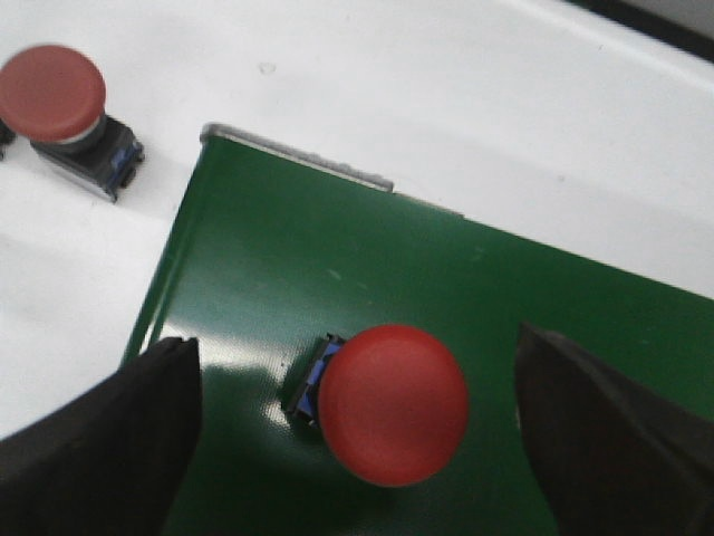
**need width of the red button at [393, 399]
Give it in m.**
Looks like 0.039 m.

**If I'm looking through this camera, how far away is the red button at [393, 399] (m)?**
Maybe 0.138 m.

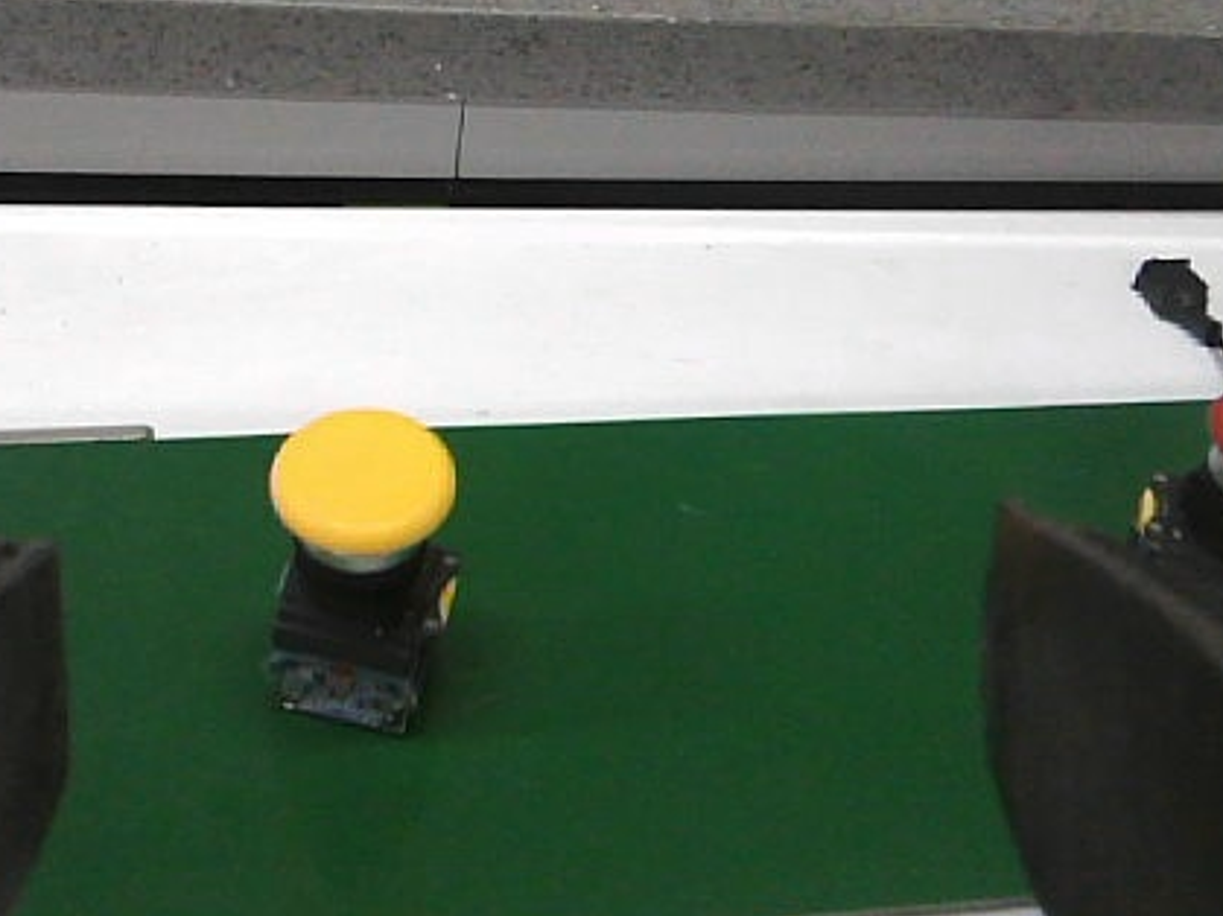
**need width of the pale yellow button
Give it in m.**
Looks like 0.036 m.

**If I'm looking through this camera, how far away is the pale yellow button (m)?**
Maybe 0.290 m.

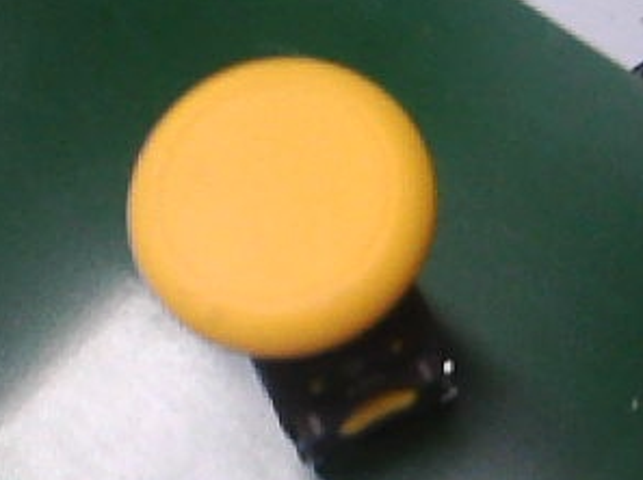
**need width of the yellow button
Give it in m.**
Looks like 0.028 m.

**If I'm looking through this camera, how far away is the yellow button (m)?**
Maybe 0.096 m.

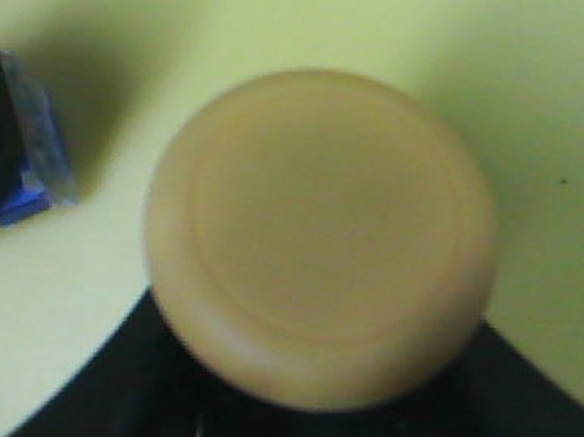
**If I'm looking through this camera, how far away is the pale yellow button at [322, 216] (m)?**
Maybe 0.076 m.

